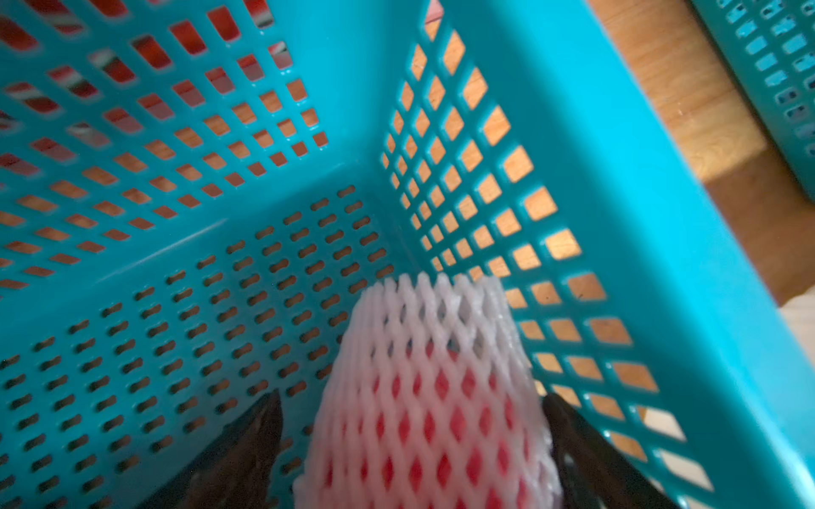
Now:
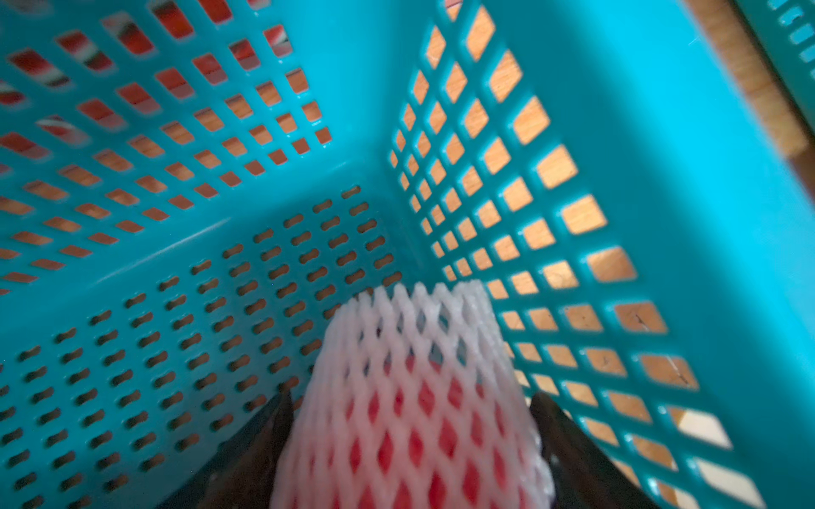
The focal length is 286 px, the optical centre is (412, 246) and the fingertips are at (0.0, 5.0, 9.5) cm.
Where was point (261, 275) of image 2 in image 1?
[262, 269]
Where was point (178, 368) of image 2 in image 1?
[186, 356]
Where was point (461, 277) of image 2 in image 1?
[447, 267]
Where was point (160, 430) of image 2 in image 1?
[168, 414]
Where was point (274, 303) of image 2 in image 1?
[274, 295]
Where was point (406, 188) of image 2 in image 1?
[397, 186]
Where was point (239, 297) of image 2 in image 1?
[242, 289]
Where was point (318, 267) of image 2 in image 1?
[316, 260]
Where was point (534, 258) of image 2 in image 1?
[506, 244]
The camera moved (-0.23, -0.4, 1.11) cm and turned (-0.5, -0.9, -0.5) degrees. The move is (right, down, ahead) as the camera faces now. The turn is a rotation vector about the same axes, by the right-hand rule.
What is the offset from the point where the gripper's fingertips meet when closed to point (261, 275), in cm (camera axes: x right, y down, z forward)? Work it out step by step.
In image 1: (262, 269)
Lens distortion: small
With the camera's turn undone = (262, 269) rotated by (0.5, 0.9, 0.5) degrees = (268, 265)
Shift in y = 265 - 275 = -10 px
Pixels from centre = 265 - 246 = 19 px
Depth = (focal length * move down - pixels from centre * move ahead) / shift = (286 * (-0.4) - 19 * 1.11) / (-10) = (-114.4 - 21.09) / (-10) = -135.49 / (-10) = 13.5 cm
Right of the camera = (x - centre x) * depth / focal length = (261 - 412) * 13.5 / 286 = -7.1 cm
Down from the camera = (y - centre y) * depth / focal length = (275 - 246) * 13.5 / 286 = 1.4 cm
Offset = (right, down, depth) - fingertips = (-7.1, 1.4, 13.5) - (0.0, 5.0, 9.5) = (-7.1, -3.6, 4.0) cm
If I closed now, would that point be between the fingertips? no
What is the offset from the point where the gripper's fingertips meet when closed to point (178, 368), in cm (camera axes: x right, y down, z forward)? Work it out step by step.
In image 1: (186, 356)
Lens distortion: small
With the camera's turn undone = (186, 356) rotated by (0.5, 0.9, 0.5) degrees = (193, 350)
Shift in y = 350 - 368 = -18 px
Pixels from centre = 350 - 246 = 104 px
Depth = (focal length * move down - pixels from centre * move ahead) / shift = (286 * (-0.4) - 104 * 1.11) / (-18) = (-114.4 - 115.44) / (-18) = -229.84 / (-18) = 12.8 cm
Right of the camera ~ -10.5 cm
Down from the camera ~ 5.1 cm
Offset = (right, down, depth) - fingertips = (-10.5, 5.1, 12.8) - (0.0, 5.0, 9.5) = (-10.5, 0.1, 3.3) cm
If I closed now, would that point be between the fingertips? no
